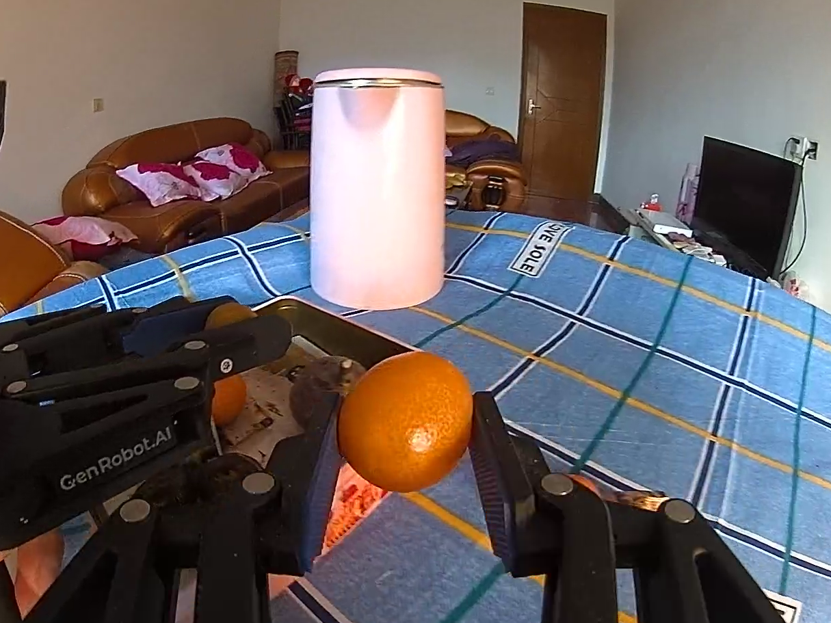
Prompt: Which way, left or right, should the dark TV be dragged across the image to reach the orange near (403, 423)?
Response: Left.

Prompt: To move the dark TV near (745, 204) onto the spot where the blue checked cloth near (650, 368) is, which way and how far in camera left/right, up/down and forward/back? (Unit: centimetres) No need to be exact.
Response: Left 120 centimeters, down 43 centimeters, back 97 centimeters.

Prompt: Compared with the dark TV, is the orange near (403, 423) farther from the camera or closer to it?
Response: Closer.

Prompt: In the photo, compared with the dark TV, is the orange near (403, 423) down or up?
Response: Down.

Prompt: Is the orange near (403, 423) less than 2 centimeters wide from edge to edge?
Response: No.

